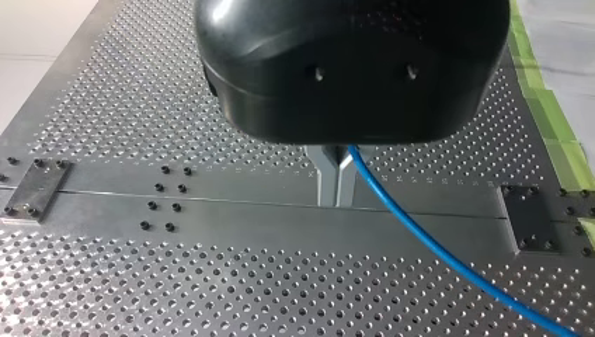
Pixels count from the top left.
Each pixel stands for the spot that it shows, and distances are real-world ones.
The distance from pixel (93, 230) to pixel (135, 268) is 8.0 centimetres.
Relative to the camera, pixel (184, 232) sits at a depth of 51.7 centimetres.
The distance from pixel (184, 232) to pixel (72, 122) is 27.5 centimetres.
